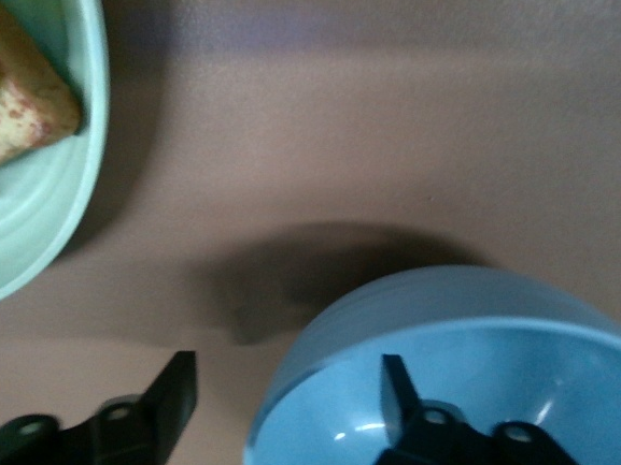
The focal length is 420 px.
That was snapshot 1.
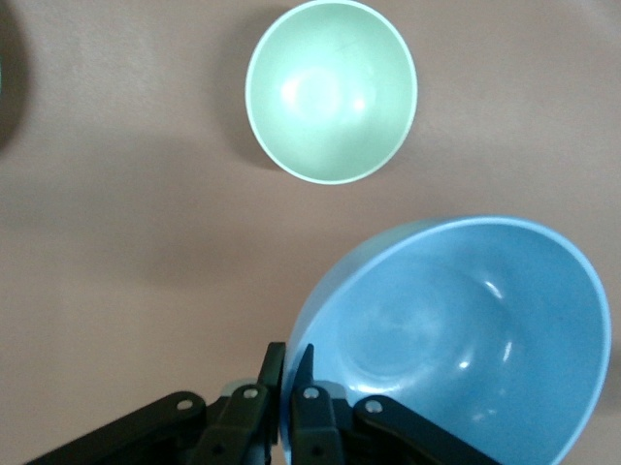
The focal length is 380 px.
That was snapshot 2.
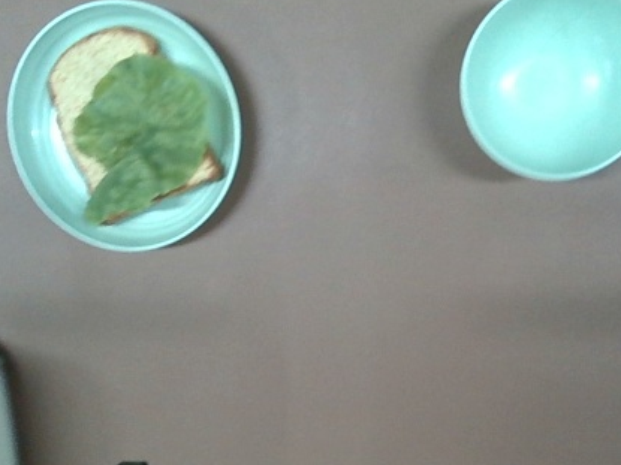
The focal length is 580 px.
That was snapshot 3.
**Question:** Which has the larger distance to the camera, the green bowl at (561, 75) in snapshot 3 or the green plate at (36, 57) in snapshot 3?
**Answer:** Probably the green plate.

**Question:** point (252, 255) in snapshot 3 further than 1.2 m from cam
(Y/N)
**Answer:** N

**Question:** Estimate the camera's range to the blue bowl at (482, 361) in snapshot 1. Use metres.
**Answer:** It's 0.169 m away.

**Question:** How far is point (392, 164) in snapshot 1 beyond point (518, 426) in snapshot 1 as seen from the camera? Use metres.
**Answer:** Depth difference is 0.031 m.

